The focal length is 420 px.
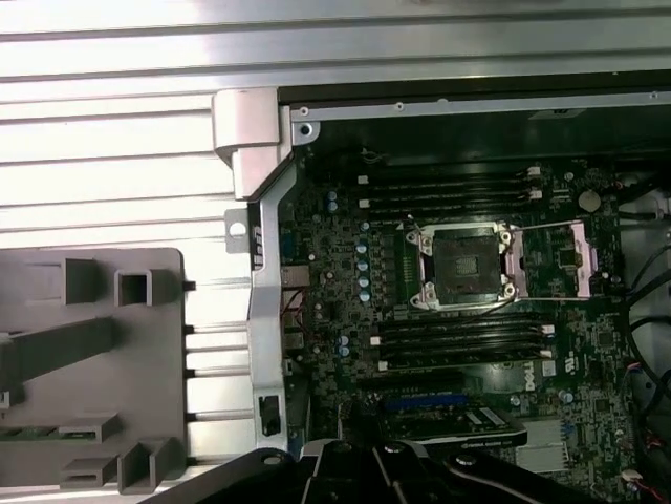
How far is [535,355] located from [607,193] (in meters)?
0.160

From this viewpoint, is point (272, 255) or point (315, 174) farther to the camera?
point (315, 174)

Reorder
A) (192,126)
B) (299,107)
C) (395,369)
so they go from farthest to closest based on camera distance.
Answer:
(192,126) → (395,369) → (299,107)

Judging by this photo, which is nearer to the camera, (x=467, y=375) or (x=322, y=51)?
(x=467, y=375)

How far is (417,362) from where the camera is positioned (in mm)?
360

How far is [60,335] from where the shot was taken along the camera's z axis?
0.985 feet

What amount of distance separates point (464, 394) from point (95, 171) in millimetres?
389

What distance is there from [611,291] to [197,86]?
420 millimetres

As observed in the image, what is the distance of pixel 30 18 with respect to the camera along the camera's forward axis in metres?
0.383

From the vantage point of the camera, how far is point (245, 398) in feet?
1.236

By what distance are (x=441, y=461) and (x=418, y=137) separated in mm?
208

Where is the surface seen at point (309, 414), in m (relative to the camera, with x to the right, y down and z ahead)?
(-0.019, 0.123, 0.326)

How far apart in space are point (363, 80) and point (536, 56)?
6.54 inches

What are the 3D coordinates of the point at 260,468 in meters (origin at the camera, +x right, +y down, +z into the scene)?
(-0.018, 0.053, 0.103)

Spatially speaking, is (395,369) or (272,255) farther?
(395,369)

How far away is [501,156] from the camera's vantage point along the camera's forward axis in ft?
1.176

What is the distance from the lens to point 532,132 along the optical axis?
0.273 metres

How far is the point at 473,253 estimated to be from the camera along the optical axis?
0.363 m

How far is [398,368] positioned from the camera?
35.9 cm

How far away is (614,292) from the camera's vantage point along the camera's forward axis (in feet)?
1.205

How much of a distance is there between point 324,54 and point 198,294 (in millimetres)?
251

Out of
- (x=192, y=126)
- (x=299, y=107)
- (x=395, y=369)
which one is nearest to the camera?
(x=299, y=107)

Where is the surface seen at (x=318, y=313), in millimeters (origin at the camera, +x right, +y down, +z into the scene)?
(-14, 48, 359)
